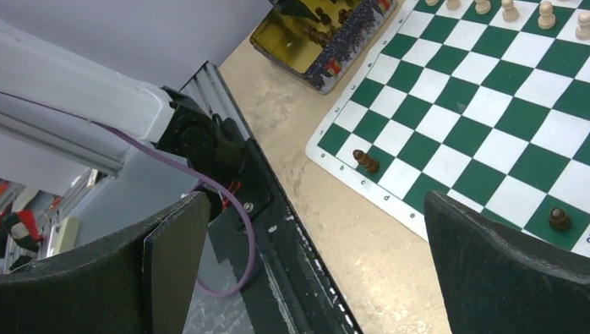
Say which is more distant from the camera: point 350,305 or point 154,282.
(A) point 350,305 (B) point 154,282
A
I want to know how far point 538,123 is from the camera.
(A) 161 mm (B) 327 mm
B
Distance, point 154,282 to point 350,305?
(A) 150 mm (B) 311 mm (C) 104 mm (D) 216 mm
B
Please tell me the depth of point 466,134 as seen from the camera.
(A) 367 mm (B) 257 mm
A
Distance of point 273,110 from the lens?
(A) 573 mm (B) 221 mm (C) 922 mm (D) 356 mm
A
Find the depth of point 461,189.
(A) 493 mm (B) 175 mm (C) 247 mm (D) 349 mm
D
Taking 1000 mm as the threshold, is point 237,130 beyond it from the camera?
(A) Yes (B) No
B
